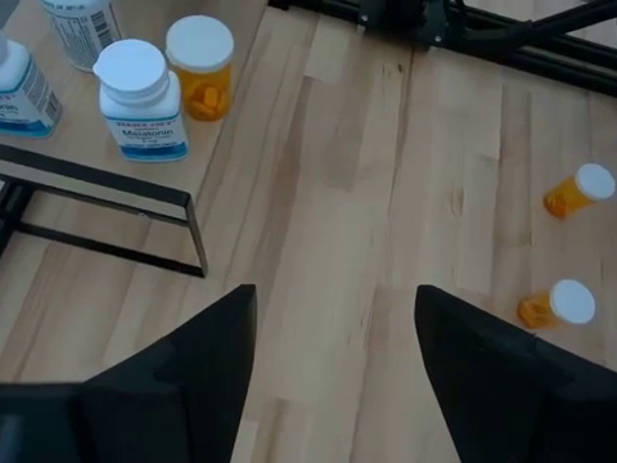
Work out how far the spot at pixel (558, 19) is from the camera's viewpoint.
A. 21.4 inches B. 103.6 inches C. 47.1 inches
A
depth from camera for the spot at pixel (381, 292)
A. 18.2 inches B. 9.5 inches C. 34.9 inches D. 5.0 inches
A
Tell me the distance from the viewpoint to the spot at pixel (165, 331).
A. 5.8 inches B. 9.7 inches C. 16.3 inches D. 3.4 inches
C
